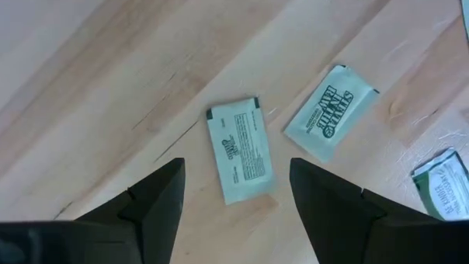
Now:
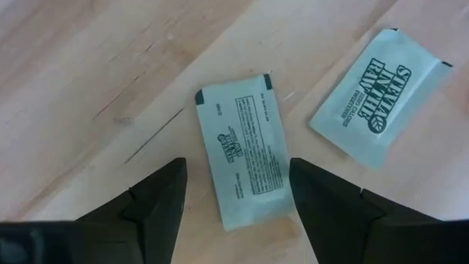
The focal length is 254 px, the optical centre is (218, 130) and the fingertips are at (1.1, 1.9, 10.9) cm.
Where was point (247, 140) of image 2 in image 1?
[242, 144]
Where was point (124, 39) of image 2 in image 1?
[154, 69]
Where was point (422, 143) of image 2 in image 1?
[357, 144]
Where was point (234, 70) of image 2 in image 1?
[234, 93]
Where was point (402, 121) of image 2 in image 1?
[345, 129]
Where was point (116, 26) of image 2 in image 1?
[148, 59]
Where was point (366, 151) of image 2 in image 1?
[321, 150]
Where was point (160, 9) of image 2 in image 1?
[180, 46]
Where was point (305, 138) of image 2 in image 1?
[281, 141]
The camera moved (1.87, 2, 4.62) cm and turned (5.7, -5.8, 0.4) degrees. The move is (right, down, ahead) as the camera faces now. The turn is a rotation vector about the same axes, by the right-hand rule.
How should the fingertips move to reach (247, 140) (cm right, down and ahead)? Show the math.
In image 1: (242, 144)
Lens distortion: small
Without the rotation = (242, 144) rotated by (-5.7, 5.8, -0.4) degrees = (269, 170)
Disparity in y = 170 - 140 = 30 px
Pixels from centre = 170 - 130 = 40 px
Depth = (focal length × move down - pixels from centre × move ahead) / disparity = (254 × 2 - 40 × 4.62) / 30 = (508 - 184.8) / 30 = 323.2 / 30 = 10.8 cm
Right of the camera = (x - centre x) × depth / focal length = (247 - 218) × 10.8 / 254 = 1.2 cm
Down from the camera = (y - centre y) × depth / focal length = (140 - 130) × 10.8 / 254 = 0.4 cm
From the fingertips = (right, down, depth) - fingertips = (1.2, 0.4, 10.8) - (1.1, 1.9, 10.9) = (0.1, -1.5, -0.1) cm
Between the fingers? maybe
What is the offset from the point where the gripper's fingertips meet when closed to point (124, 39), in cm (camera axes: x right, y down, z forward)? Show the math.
In image 1: (154, 69)
Lens distortion: small
Without the rotation = (154, 69) rotated by (-5.7, 5.8, -0.4) degrees = (181, 96)
Disparity in x = 181 - 124 = 57 px
Pixels from centre = 181 - 218 = -37 px
Depth = (focal length × move right - pixels from centre × move ahead) / disparity = (254 × 1.87 - (-37) × 4.62) / 57 = (474.98 - (-170.94)) / 57 = 645.92 / 57 = 11.3 cm
Right of the camera = (x - centre x) × depth / focal length = (124 - 218) × 11.3 / 254 = -4.2 cm
Down from the camera = (y - centre y) × depth / focal length = (39 - 130) × 11.3 / 254 = -4.0 cm
From the fingertips = (right, down, depth) - fingertips = (-4.2, -4.0, 11.3) - (1.1, 1.9, 10.9) = (-5.3, -5.9, 0.4) cm
Between the fingers? no
